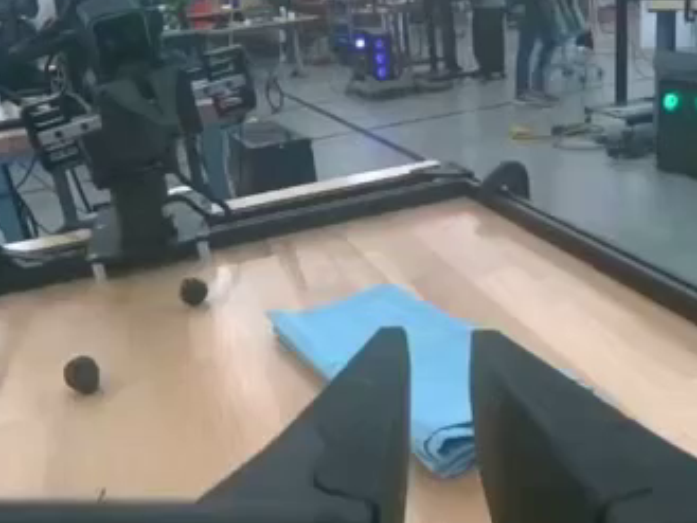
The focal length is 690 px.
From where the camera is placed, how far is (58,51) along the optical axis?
0.582m

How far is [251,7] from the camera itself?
16.504 ft

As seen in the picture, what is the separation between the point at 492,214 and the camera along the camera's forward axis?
734 mm

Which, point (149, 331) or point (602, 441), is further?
point (149, 331)

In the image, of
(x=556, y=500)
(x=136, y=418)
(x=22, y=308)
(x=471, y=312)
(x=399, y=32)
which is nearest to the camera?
(x=556, y=500)

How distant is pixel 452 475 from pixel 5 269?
55.2cm

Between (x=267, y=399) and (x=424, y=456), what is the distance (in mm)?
134

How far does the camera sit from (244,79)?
1.971 feet

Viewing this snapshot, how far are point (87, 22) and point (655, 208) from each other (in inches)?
117.47

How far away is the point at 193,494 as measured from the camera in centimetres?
37.2

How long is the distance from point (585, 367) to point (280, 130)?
2.766 meters

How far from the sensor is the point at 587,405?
0.253ft

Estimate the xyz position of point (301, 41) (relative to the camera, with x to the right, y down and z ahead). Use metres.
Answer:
(-0.349, -1.685, 5.244)

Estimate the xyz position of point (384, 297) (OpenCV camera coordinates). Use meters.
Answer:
(0.030, 0.029, 0.555)

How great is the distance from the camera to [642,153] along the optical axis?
3.854 m

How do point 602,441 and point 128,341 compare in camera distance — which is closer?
point 602,441

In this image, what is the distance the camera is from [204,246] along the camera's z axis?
2.399 ft

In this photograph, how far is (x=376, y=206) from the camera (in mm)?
791

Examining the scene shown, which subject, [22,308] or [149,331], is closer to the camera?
[149,331]

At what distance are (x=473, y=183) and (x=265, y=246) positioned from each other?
251mm

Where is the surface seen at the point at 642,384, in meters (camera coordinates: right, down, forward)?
(0.177, 0.074, 0.402)

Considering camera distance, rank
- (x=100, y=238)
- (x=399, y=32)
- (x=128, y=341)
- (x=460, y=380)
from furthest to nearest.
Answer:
(x=399, y=32)
(x=100, y=238)
(x=128, y=341)
(x=460, y=380)

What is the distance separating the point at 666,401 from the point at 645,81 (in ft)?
14.980
